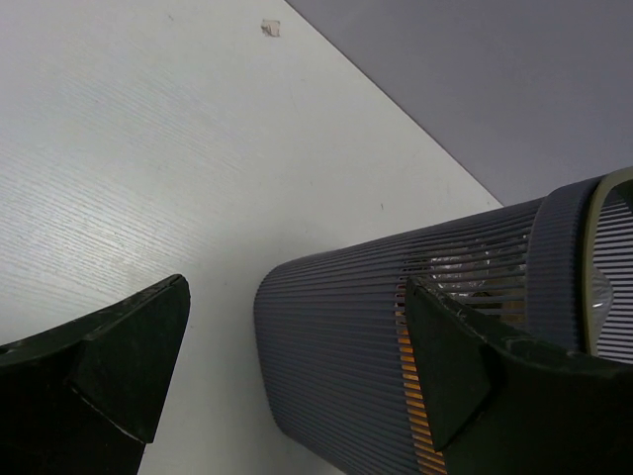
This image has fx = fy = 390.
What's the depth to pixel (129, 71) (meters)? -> roughly 0.353 m
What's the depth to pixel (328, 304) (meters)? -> roughly 0.305 m
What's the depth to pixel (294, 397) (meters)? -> roughly 0.348 m
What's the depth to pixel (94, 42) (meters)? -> roughly 0.338 m
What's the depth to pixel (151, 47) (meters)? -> roughly 0.369 m
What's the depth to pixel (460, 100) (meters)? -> roughly 0.552 m
